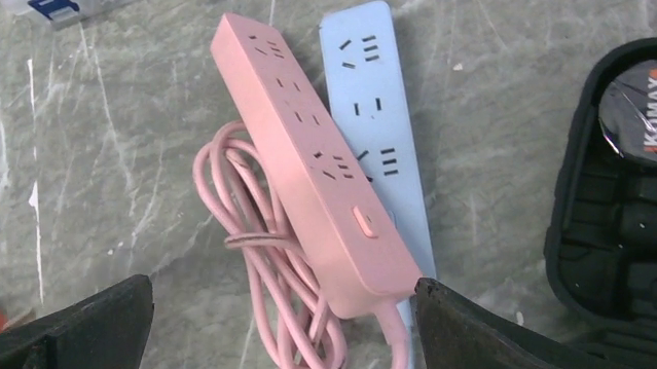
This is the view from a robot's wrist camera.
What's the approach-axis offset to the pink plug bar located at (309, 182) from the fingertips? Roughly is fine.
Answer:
7cm
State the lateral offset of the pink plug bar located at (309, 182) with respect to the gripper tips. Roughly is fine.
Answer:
1cm right
